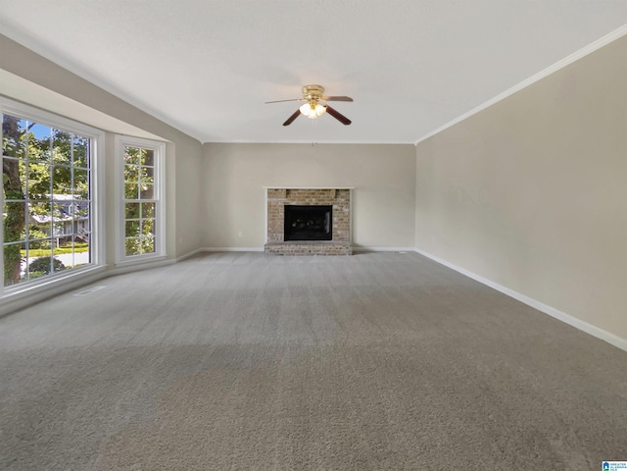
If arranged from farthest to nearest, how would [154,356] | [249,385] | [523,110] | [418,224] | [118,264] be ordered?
[418,224] → [118,264] → [523,110] → [154,356] → [249,385]

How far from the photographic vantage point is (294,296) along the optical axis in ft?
11.9

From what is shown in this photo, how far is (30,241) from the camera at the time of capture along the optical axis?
346 cm

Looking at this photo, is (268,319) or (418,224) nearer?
(268,319)

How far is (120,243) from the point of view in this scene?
15.6 feet

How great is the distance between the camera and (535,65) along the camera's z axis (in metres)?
2.95

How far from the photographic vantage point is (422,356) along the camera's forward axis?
222cm

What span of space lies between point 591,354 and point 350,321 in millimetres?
1874

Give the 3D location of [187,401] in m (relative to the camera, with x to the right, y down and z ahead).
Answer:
(-0.73, 0.96, 1.71)

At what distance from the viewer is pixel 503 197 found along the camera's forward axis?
12.5 feet

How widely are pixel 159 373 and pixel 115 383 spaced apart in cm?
25

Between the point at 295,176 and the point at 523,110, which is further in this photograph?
the point at 295,176

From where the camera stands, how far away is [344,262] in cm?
569

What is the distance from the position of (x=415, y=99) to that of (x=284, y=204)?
3669mm

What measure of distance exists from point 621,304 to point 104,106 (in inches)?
218

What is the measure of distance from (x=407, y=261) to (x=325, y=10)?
456 centimetres

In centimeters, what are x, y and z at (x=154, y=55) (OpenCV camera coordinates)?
(-147, -167, 275)

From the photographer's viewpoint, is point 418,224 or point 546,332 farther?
point 418,224

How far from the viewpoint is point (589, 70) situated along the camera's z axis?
2.63m

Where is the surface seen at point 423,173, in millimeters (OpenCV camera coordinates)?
(2366, -1336, 6379)

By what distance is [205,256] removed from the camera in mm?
6145

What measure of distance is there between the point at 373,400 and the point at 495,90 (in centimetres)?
379

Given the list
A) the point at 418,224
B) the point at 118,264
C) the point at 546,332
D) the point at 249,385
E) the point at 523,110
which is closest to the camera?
the point at 249,385
